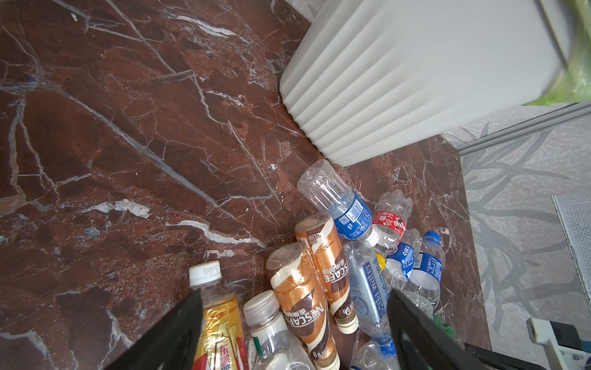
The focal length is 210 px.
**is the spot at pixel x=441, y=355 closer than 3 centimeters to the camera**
no

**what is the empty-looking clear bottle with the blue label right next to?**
it's right next to the white ribbed container.

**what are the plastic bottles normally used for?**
they're normally used for holding drinks.

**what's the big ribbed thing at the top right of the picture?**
it looks like a white plastic bin with ridged sides.

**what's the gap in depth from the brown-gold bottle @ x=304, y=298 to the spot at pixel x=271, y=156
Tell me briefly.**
Around 9.1 centimeters, I think.

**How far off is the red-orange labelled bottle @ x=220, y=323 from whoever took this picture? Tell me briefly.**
Close to 19.4 centimeters.

